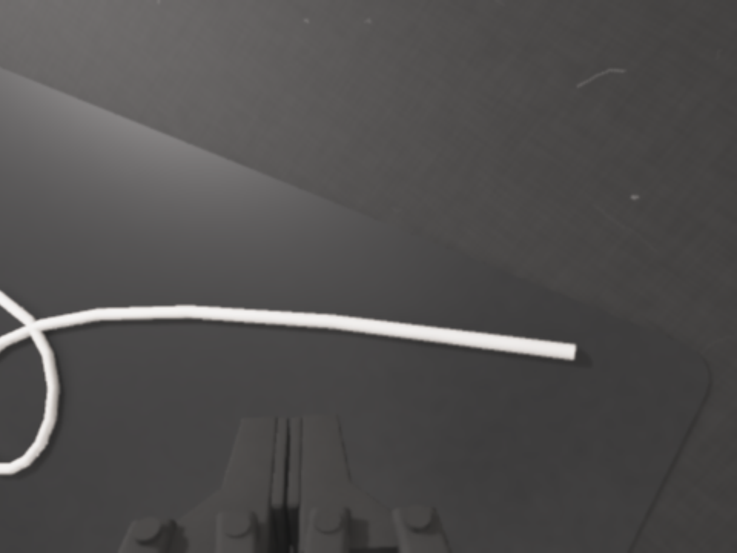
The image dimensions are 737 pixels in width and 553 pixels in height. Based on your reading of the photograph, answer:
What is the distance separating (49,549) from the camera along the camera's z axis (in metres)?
0.296

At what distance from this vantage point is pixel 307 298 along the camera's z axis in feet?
0.823

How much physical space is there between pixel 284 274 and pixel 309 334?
28 mm

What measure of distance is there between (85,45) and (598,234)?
0.863 ft

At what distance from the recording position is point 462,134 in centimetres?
23.2

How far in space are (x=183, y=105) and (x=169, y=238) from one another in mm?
63

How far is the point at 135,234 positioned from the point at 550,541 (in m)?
0.220

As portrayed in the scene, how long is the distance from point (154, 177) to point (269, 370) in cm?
10.9

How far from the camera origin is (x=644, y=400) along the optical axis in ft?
0.676

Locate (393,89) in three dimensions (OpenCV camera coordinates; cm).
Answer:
(1.0, -7.5, 24.2)

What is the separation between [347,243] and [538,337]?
82 mm

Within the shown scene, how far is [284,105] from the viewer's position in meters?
0.259

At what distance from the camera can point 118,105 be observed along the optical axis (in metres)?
0.292

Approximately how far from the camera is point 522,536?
21.8 centimetres

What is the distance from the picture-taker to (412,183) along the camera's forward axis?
23.8 centimetres

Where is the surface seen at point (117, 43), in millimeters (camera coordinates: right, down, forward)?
(-125, -116, 294)

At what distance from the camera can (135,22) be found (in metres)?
0.290

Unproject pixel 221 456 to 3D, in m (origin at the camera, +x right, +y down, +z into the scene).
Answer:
(-0.065, 0.080, 0.263)
